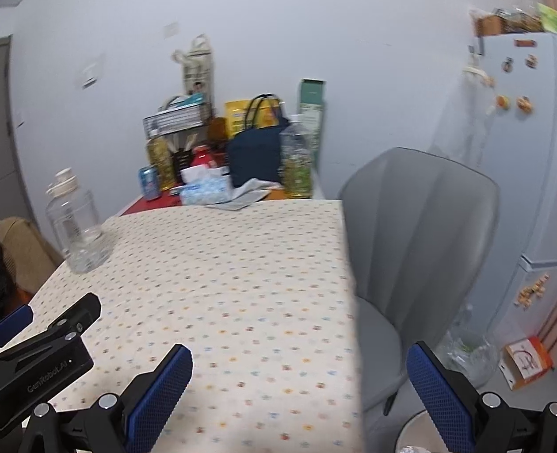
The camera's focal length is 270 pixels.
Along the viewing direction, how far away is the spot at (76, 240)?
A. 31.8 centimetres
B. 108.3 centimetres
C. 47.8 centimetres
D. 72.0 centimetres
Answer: C
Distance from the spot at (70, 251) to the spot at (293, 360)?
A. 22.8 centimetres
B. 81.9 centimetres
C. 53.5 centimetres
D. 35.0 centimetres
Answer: C
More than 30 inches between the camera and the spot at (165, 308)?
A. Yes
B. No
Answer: B
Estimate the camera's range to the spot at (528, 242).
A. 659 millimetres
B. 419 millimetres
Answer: A
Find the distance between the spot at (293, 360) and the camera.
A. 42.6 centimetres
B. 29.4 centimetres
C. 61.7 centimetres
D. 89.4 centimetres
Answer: B
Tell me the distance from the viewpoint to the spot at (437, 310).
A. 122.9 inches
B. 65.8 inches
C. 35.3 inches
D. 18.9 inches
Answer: D
